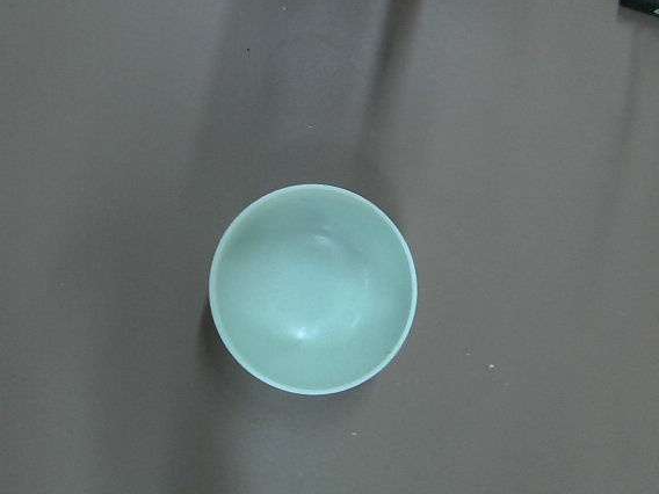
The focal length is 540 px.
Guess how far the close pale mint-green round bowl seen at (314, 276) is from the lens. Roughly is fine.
Around 40 centimeters.
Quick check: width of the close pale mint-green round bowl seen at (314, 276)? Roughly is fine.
Around 14 centimeters.
